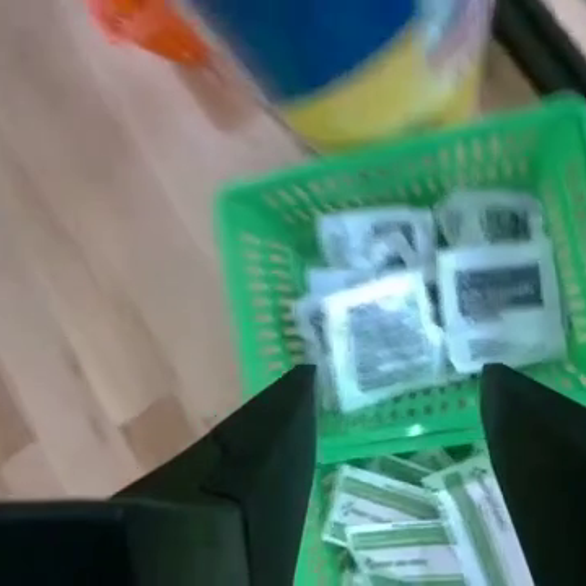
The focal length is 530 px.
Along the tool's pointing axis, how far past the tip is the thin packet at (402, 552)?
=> Roughly 6.7 centimeters.
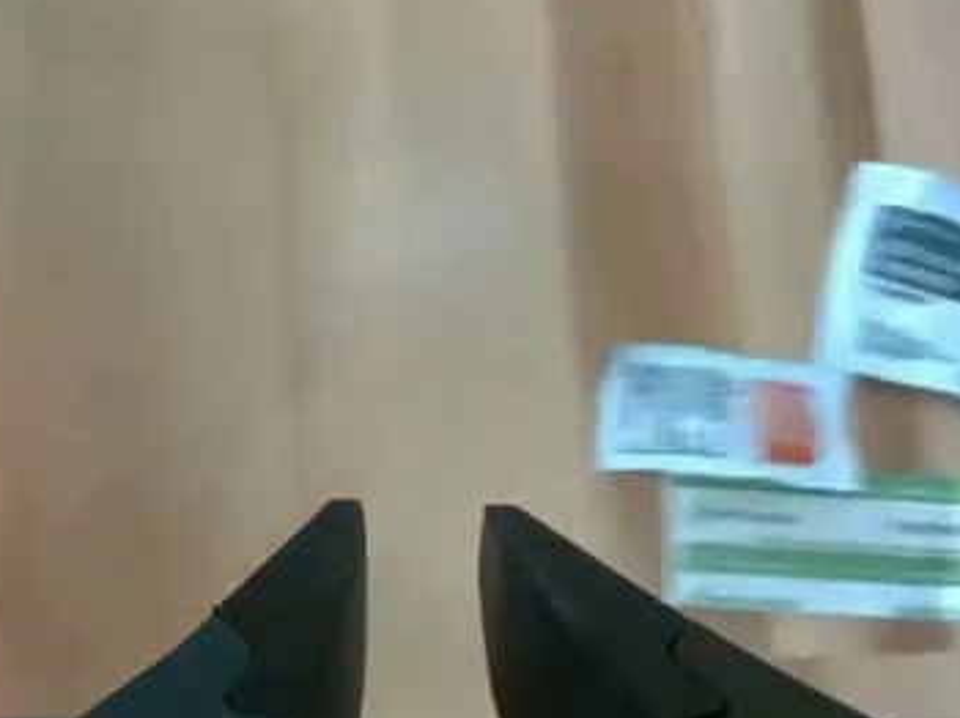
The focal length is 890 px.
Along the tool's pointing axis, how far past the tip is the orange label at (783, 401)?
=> Roughly 10.7 centimeters.
